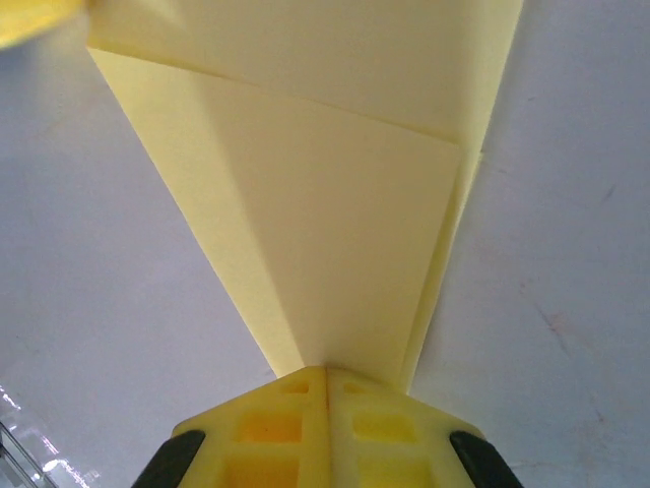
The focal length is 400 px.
**Question:** Please tell me the depth of the point at [138, 464] as seen from the camera. Tell me briefly.
**Answer:** 168 millimeters.

**Question:** Give me the direct distance from the point at [426, 131] to the point at [138, 464]. Tell me briefly.
**Answer:** About 180 millimeters.

**Question:** Please compare the point at [26, 106] and the point at [426, 131] and say which is nearer to the camera. Answer in a sentence.
**Answer:** It's the point at [426, 131].

**Question:** Work out how far the point at [629, 242] is from the point at [42, 120]. Answer in a sentence.
**Answer:** My estimate is 152 millimeters.

**Question:** Ranking the point at [42, 120] and the point at [46, 234] by distance from the camera, which comes out farther? Answer in a sentence.
**Answer:** It's the point at [46, 234].

**Question:** camera distance: the point at [629, 242] less than the point at [314, 327]? Write 1 for yes and 0 for no.
**Answer:** 1

